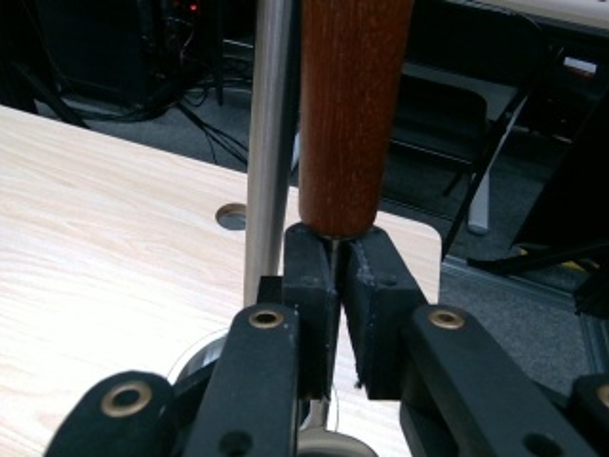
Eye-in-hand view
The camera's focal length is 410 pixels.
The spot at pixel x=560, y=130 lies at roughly 2.06 meters from the camera.
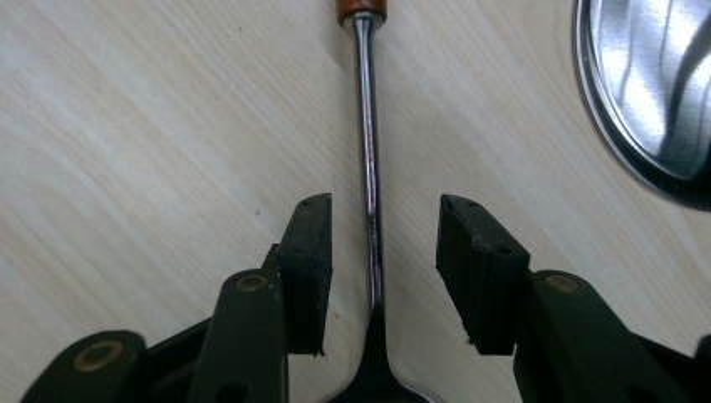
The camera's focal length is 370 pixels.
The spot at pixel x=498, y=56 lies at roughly 0.14 meters from the camera.
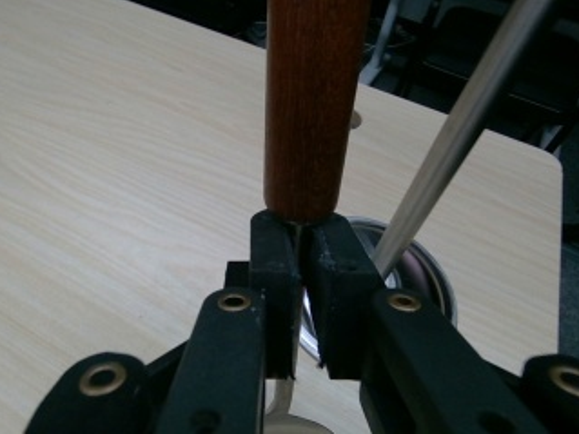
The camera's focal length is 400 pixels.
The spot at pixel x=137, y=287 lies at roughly 0.30 meters from the camera.
